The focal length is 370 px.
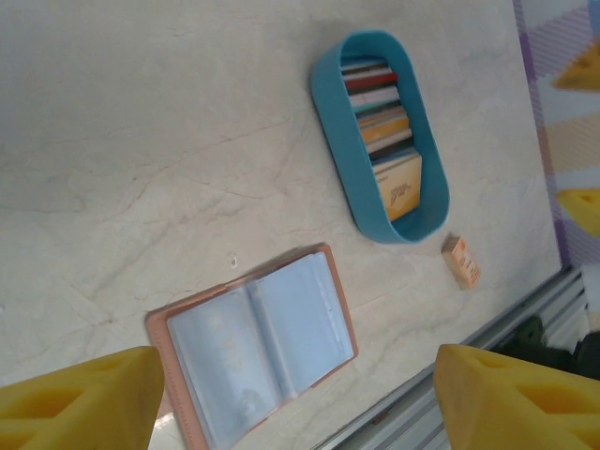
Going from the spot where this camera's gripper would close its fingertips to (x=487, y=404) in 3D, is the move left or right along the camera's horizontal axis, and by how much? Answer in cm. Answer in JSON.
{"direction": "right", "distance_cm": 3.6}

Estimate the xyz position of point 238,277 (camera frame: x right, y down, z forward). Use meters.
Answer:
(-0.041, 0.038, 0.272)

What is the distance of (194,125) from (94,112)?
6.4 cm

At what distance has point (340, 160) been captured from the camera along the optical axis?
0.324m

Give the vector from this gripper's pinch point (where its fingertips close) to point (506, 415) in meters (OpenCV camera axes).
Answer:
(0.036, -0.002, -0.029)

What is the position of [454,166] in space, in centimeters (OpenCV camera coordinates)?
(19.8, -7.4, 45.5)

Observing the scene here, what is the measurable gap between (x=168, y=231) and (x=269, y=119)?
4.88 inches

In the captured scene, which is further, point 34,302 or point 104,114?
point 104,114

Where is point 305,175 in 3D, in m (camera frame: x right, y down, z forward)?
(0.009, -0.043, 0.317)

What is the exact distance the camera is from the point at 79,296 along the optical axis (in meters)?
0.212

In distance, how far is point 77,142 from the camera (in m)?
0.218

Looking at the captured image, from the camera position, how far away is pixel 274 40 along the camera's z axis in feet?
1.020

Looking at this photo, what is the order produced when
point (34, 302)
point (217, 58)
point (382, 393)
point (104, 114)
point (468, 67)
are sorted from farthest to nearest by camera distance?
1. point (468, 67)
2. point (382, 393)
3. point (217, 58)
4. point (104, 114)
5. point (34, 302)

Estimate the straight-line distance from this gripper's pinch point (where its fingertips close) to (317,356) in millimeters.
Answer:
213

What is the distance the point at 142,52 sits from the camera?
0.246m

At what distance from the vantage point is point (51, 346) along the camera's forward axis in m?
0.202

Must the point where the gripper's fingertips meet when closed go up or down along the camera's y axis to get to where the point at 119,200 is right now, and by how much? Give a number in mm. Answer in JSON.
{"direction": "up", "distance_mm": 52}

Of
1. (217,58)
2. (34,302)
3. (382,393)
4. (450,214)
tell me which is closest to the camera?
(34,302)

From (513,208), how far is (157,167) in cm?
50.8

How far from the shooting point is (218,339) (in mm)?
251

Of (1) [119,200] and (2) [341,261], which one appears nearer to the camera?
(1) [119,200]

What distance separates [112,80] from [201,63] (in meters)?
0.066

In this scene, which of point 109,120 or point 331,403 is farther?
point 331,403

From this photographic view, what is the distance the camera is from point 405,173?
356 mm

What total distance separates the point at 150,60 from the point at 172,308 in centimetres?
16.8

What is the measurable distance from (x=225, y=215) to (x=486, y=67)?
474 mm

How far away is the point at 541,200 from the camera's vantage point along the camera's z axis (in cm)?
60.0
